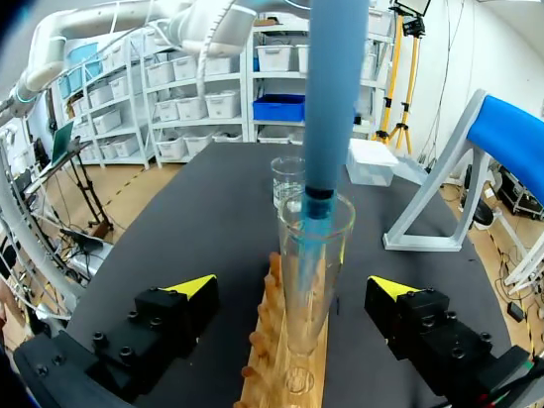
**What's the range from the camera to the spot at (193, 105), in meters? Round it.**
The spot at (193, 105) sits about 1.72 m away.

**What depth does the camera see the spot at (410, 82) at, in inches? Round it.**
50 in or so.

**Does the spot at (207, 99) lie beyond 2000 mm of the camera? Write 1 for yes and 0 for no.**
0

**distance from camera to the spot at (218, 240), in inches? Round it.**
The spot at (218, 240) sits about 13 in away.

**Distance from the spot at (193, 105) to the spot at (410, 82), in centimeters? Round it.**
Roughly 196 cm in a straight line.

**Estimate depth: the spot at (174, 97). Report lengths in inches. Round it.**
Somewhere near 85 in.

